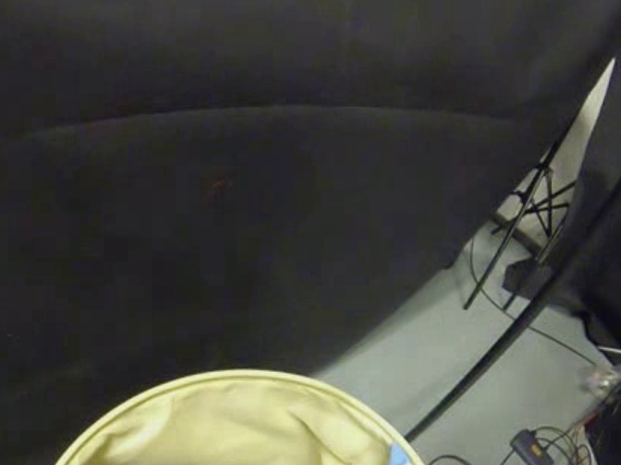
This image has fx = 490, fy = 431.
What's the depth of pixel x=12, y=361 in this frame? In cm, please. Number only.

45.6

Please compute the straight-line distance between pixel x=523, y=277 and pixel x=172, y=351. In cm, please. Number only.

104.6

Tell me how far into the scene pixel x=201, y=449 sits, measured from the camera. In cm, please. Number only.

44.2

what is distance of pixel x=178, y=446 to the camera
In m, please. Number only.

0.414

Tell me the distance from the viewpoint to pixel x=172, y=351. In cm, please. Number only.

61.5

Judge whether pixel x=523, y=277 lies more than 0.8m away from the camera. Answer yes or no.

Yes

